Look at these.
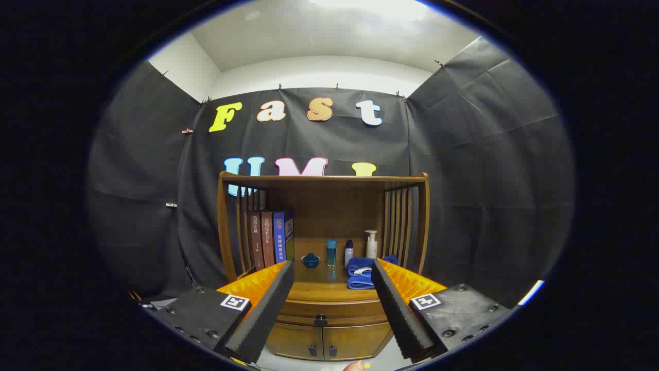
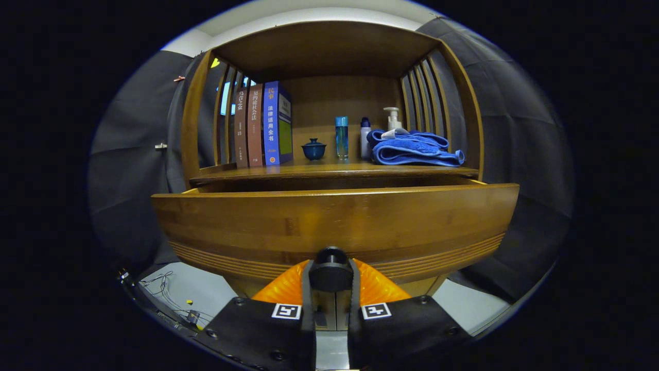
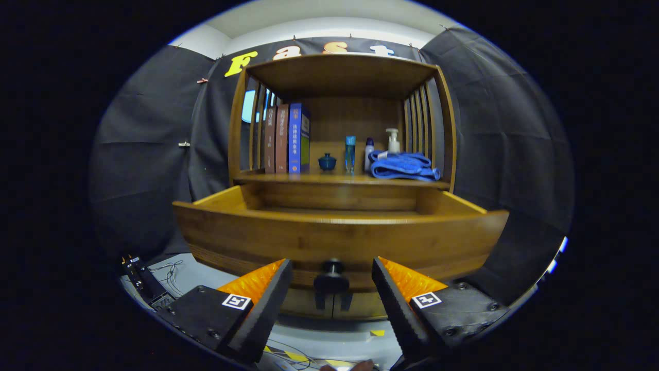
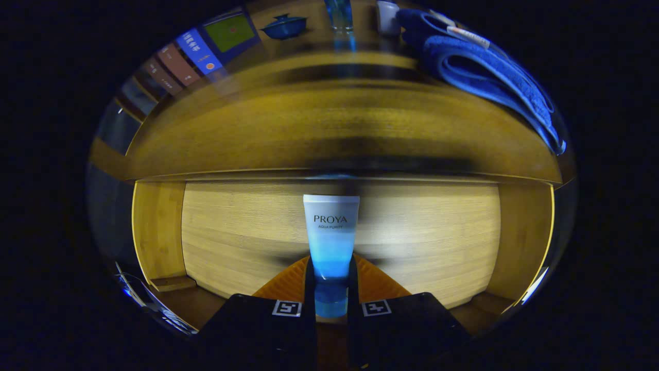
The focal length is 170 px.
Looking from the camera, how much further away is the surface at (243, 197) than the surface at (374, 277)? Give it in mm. 81 mm
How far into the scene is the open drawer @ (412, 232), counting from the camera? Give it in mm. 152 mm
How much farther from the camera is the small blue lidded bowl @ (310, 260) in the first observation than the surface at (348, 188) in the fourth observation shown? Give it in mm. 426 mm
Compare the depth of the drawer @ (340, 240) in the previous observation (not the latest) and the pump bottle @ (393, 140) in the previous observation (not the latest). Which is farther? The pump bottle
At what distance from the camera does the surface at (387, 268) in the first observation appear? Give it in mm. 124 mm
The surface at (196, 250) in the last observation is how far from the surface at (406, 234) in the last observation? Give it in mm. 283 mm
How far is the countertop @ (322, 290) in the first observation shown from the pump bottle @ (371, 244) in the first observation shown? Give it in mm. 285 mm
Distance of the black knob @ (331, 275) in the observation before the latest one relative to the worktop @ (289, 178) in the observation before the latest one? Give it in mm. 291 mm
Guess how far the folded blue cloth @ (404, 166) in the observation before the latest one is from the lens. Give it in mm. 379 mm
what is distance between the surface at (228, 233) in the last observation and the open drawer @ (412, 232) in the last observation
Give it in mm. 210 mm
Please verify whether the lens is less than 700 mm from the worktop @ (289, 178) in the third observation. Yes
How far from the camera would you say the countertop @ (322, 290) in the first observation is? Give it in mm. 432 mm
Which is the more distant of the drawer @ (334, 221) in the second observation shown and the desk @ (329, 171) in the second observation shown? The desk
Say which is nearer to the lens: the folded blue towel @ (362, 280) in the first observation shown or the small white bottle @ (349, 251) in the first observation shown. The folded blue towel
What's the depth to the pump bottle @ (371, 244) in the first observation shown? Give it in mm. 622 mm
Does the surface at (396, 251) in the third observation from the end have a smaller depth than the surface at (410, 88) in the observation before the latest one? Yes
